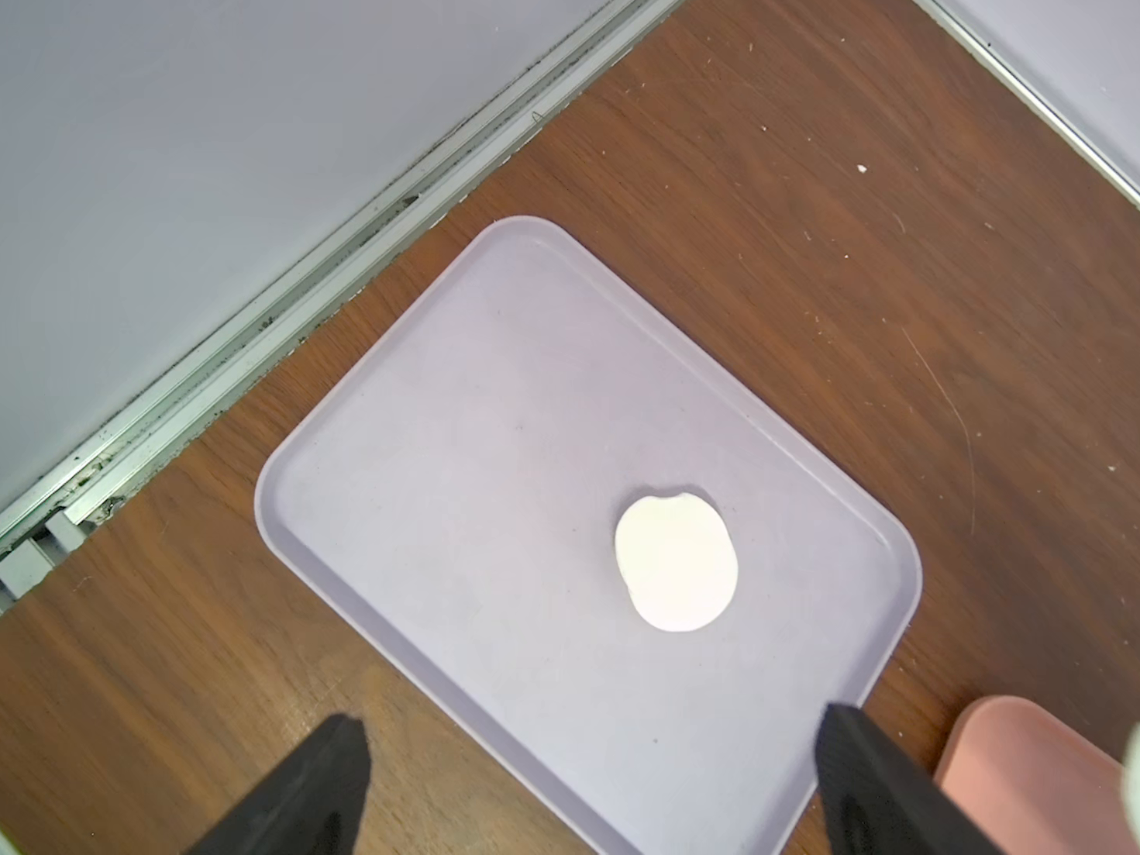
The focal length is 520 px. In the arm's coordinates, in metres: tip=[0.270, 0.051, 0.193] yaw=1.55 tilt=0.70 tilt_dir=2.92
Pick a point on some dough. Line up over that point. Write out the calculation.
Dough: at (676, 556)
Going straight down, the gripper lands at: (506, 604)
Error right in the picture ~ 0.093 m
Error up in the picture ~ 0.023 m
Picture right, in the arm's axes = (cos(yaw), sin(yaw)) = (cos(1.55), sin(1.55)) = (0.021, 1.000)
Picture up, in the arm's axes = (-sin(yaw), cos(yaw)) = (-1.000, 0.021)
Move = error right * picture right + error up * picture up = 0.093 * (0.021, 1.000) + 0.023 * (-1.000, 0.021) = (-0.021, 0.093) m
Goal = tip + move = (0.270, 0.051) + (-0.021, 0.093) = (0.249, 0.144) m
Length of the move = sqrt((-0.021)**2 + 0.093**2) = 0.095 m
Lined up before the move (within 0.02 m)? 0.095 >= 0.02, so no
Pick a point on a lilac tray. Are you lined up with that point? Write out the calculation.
Lilac tray: at (532, 404)
Going straight down, the gripper lands at: (506, 604)
Error right in the picture ~ 0.012 m
Error up in the picture ~ 0.102 m
Picture right, in the arm's axes = (cos(yaw), sin(yaw)) = (cos(1.55), sin(1.55)) = (0.021, 1.000)
Picture up, in the arm's axes = (-sin(yaw), cos(yaw)) = (-1.000, 0.021)
Move = error right * picture right + error up * picture up = 0.012 * (0.021, 1.000) + 0.102 * (-1.000, 0.021) = (-0.102, 0.014) m
Goal = tip + move = (0.270, 0.051) + (-0.102, 0.014) = (0.168, 0.065) m
Length of the move = sqrt((-0.102)**2 + 0.014**2) = 0.103 m
Lined up (within 0.02 m)? 0.103 >= 0.02, so no
